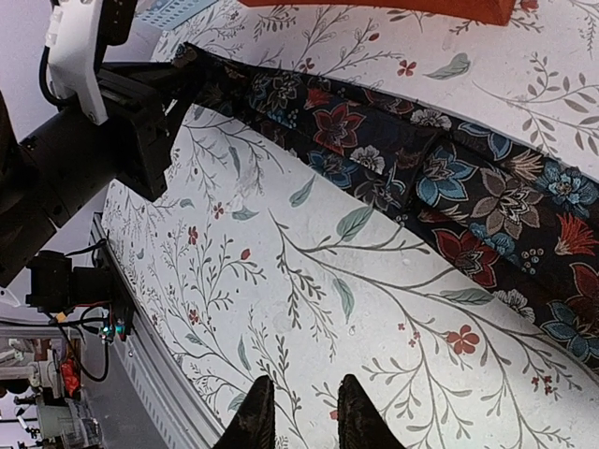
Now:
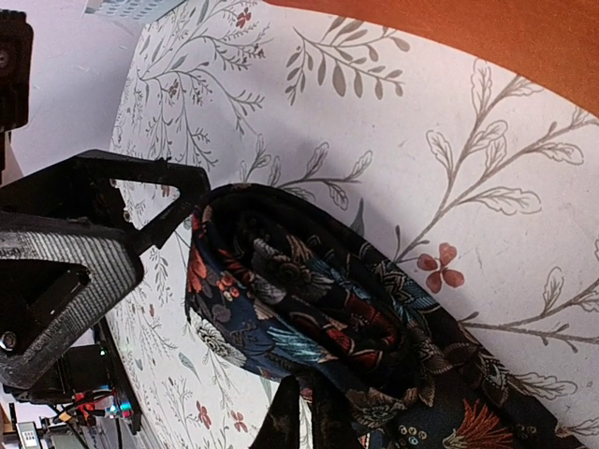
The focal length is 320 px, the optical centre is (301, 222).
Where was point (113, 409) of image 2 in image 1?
[106, 329]
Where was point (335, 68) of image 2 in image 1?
[273, 23]
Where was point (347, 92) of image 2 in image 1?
[277, 29]
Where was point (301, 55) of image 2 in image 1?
[260, 23]
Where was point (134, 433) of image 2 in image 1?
[124, 339]
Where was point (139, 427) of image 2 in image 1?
[130, 330]
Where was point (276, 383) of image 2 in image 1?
[243, 158]
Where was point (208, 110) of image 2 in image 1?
hidden
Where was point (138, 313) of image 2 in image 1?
[148, 208]
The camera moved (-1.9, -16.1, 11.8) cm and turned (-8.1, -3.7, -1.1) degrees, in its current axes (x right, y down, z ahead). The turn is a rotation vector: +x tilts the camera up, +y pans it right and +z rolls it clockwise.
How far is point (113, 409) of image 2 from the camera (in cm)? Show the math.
Same point in image 1: (106, 329)
Lens distortion: too large to triangulate
Estimated depth ≈ 33.8 cm
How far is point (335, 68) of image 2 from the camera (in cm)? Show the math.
Same point in image 1: (273, 23)
Lens distortion: too large to triangulate
Estimated depth ≈ 11.1 cm
